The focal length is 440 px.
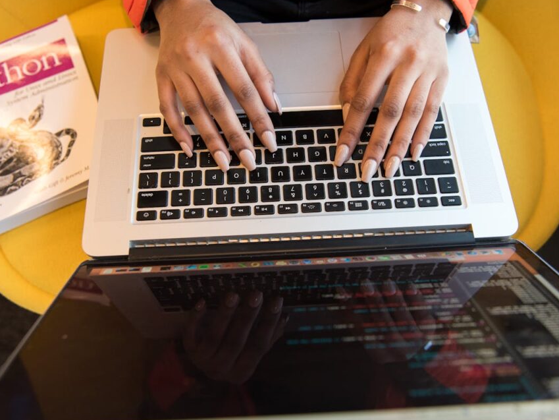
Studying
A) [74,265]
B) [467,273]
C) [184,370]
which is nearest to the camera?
[184,370]

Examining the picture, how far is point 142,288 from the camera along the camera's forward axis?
466 mm

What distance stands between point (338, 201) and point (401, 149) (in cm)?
10

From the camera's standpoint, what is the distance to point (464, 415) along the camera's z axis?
34 cm

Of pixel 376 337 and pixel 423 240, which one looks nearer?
pixel 376 337

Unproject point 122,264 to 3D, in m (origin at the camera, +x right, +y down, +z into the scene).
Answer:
(-0.18, 0.06, 0.49)

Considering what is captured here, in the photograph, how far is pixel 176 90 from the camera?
0.56 meters

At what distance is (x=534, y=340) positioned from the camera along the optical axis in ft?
1.29

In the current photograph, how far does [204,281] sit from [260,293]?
63 mm

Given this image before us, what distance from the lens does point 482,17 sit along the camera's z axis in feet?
2.32

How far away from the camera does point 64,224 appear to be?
591 millimetres

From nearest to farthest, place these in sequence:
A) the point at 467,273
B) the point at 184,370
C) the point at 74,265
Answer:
the point at 184,370, the point at 467,273, the point at 74,265

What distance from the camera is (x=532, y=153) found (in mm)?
616

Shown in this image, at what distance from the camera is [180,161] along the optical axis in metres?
0.53

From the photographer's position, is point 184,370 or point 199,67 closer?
point 184,370

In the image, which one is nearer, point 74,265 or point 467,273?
point 467,273

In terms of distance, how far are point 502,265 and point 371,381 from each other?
0.68ft

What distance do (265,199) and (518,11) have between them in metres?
0.52

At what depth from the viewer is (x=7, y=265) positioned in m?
0.59

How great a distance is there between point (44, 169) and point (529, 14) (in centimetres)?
75

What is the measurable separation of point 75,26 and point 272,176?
1.53 feet

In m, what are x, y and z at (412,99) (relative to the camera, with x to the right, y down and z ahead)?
(0.16, -0.13, 0.53)

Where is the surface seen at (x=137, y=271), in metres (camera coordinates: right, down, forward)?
(-0.16, 0.07, 0.48)
